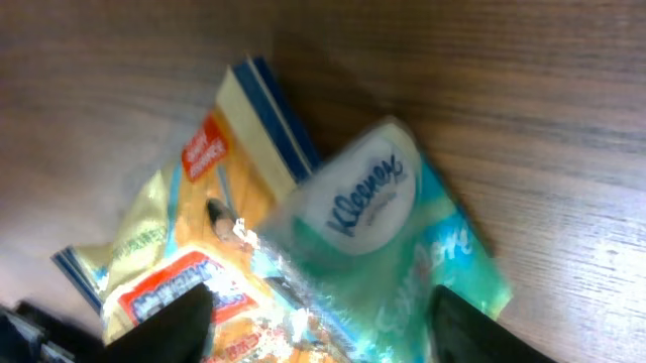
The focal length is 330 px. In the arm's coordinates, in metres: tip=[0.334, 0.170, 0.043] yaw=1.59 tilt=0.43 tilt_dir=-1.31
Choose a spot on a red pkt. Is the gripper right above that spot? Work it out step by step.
Red pkt: at (205, 149)
Going straight down, the gripper lands at: (369, 210)
Error right in the image ≈ -0.054 m
Error up in the image ≈ 0.029 m
Image right, in the arm's axes = (cos(yaw), sin(yaw)) = (cos(1.59), sin(1.59)) = (-0.019, 1.000)
Image up, in the arm's axes = (-sin(yaw), cos(yaw)) = (-1.000, -0.019)
Move = error right * image right + error up * image up = -0.054 * (-0.019, 1.000) + 0.029 * (-1.000, -0.019) = (-0.028, -0.055) m
Goal = tip + move = (0.334, 0.170) + (-0.028, -0.055) = (0.306, 0.115) m
Length of the move = sqrt((-0.028)^2 + (-0.055)^2) = 0.062 m
Lined up (within 0.02 m)? 0.062 >= 0.02, so no
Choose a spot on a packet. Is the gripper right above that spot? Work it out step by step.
Packet: at (368, 236)
Going straight down, the gripper lands at: (369, 210)
Error right in the image ≈ 0.010 m
Error up in the image ≈ 0.022 m (measured parallel to the ground, though from here the point appears below the landing spot)
Image right, in the arm's axes = (cos(yaw), sin(yaw)) = (cos(1.59), sin(1.59)) = (-0.019, 1.000)
Image up, in the arm's axes = (-sin(yaw), cos(yaw)) = (-1.000, -0.019)
Move = error right * image right + error up * image up = 0.010 * (-0.019, 1.000) + 0.022 * (-1.000, -0.019) = (-0.022, 0.010) m
Goal = tip + move = (0.334, 0.170) + (-0.022, 0.010) = (0.312, 0.180) m
Length of the move = sqrt((-0.022)^2 + 0.010^2) = 0.024 m
Lined up (within 0.02 m)? 0.024 >= 0.02, so no
